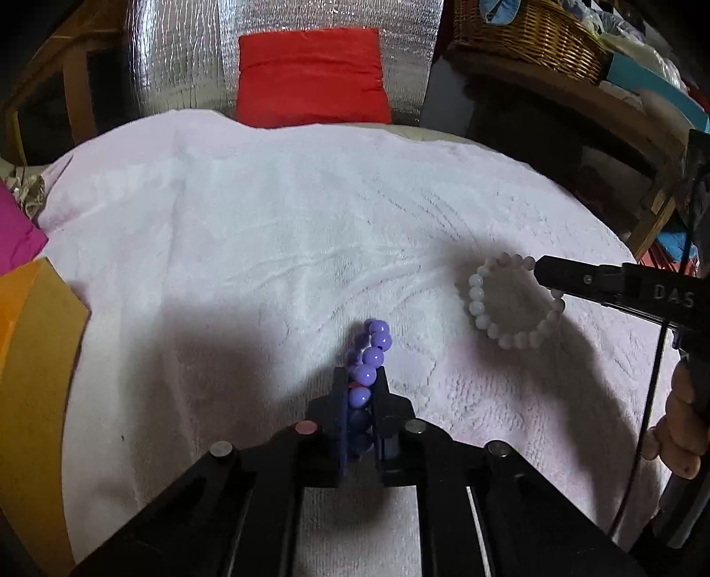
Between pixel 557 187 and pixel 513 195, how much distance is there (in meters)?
0.216

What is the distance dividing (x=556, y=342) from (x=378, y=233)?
159 mm

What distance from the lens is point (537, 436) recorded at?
11.5 centimetres

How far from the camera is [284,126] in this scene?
51.7cm

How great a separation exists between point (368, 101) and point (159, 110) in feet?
2.249

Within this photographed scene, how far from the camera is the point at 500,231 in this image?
0.231 m

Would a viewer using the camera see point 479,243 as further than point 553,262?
Yes

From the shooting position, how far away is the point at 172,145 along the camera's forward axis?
305 millimetres

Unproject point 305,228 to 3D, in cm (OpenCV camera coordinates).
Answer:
(-3.8, -5.9, 20.4)

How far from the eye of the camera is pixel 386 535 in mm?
86

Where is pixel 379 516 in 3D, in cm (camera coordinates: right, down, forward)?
(1.0, 9.2, 9.2)

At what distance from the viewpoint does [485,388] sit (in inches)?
5.22

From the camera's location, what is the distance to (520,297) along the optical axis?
179mm

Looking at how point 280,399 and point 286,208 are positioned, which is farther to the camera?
point 286,208

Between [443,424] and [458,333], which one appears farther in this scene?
[458,333]

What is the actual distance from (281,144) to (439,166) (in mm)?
229

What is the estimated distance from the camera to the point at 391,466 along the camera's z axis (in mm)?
69
